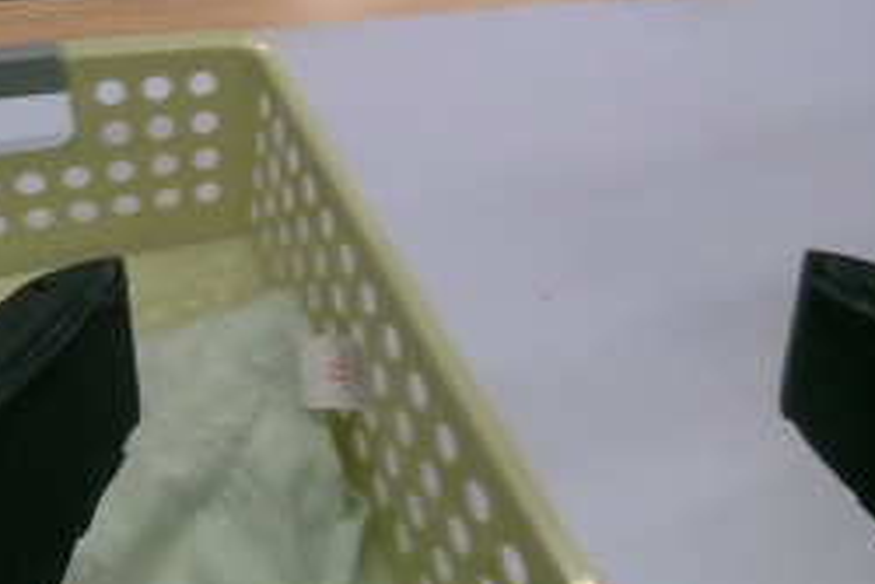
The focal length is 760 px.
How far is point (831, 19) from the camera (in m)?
0.533
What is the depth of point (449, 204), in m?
0.337
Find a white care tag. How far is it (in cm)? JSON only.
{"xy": [334, 382], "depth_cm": 21.4}
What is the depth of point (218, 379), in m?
0.209
